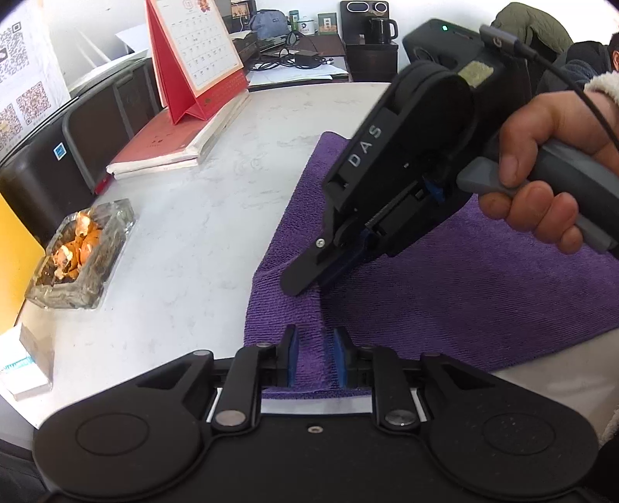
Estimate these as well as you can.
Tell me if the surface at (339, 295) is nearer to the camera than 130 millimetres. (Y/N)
N

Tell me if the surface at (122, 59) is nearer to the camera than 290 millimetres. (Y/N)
N

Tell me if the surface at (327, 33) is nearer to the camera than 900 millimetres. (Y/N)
N

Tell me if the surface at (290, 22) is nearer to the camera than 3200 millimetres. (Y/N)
Y

